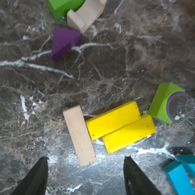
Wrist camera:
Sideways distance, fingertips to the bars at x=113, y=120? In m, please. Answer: 0.045 m to the right.
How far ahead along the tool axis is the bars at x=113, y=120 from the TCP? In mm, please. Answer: Around 102 mm.
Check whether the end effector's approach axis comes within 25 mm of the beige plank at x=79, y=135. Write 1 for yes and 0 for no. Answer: 0
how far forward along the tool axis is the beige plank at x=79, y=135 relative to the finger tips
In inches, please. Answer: Around 3.4 in.
